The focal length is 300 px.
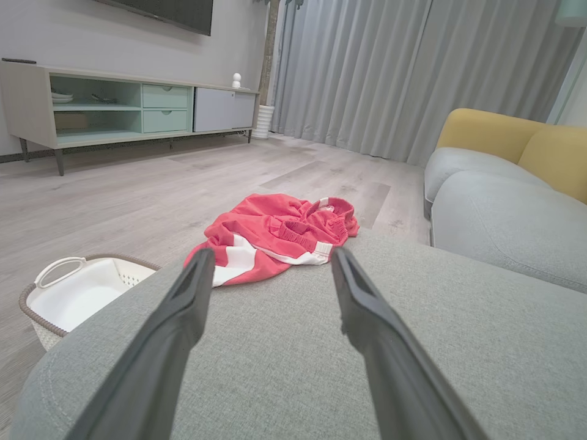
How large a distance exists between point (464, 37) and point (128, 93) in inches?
126.41

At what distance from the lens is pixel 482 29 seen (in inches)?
119.90

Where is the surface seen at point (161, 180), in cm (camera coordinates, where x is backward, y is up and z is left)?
(-162.9, 22.1, 74.0)

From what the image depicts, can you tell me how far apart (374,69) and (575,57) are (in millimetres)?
1811

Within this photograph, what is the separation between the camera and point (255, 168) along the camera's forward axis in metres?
2.228

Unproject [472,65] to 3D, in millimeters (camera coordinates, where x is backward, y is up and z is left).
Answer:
(-3160, 1572, -1809)

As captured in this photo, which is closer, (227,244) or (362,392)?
(362,392)

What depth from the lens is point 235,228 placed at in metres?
0.372

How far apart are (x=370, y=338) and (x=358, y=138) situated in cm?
386.6

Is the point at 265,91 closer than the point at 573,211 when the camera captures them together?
No

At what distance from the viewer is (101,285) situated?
65.1 cm

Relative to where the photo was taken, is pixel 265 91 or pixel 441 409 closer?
pixel 441 409

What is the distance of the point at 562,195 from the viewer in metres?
1.303

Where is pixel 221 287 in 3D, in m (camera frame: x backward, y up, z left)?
(-0.309, -0.072, 0.077)

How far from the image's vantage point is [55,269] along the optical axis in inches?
22.66

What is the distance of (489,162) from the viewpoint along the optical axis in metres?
1.913

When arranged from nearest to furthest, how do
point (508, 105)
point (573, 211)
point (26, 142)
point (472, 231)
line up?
point (472, 231) → point (573, 211) → point (26, 142) → point (508, 105)

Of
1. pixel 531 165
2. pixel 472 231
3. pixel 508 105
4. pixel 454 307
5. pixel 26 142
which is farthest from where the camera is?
pixel 508 105

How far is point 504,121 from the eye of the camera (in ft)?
8.181

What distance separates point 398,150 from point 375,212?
6.980ft

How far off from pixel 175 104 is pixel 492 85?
121.26 inches

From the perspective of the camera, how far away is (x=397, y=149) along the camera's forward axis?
142.54 inches

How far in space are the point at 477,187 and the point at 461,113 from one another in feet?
5.901
